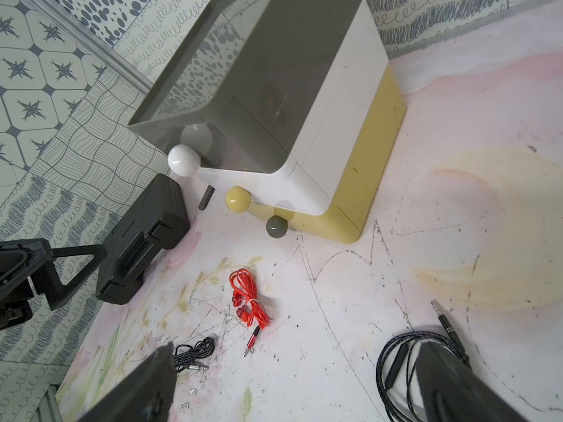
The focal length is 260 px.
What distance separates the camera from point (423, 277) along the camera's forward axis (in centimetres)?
24.3

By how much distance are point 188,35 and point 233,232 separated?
27.7 centimetres

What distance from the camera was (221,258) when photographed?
1.488ft

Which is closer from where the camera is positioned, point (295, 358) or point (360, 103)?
point (360, 103)

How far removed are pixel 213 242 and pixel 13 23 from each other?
25.17 inches

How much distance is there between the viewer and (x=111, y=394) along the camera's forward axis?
7.3 centimetres

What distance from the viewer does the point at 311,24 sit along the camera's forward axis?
205mm

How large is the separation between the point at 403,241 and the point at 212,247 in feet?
1.097

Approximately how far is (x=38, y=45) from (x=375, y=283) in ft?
2.810

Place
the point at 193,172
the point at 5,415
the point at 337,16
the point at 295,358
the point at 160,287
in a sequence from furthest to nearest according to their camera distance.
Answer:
the point at 5,415, the point at 160,287, the point at 295,358, the point at 193,172, the point at 337,16

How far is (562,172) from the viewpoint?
0.209 m

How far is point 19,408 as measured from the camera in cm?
61.8

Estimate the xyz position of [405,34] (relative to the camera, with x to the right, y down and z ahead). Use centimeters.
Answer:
(19.7, -26.0, 40.2)

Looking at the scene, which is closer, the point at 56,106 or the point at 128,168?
the point at 56,106

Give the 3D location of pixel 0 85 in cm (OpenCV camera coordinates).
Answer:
(-59.4, -24.8, 58.1)

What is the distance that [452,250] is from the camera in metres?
0.236

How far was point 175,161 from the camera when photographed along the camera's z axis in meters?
0.251

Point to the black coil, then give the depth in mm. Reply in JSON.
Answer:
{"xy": [401, 384], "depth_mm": 218}
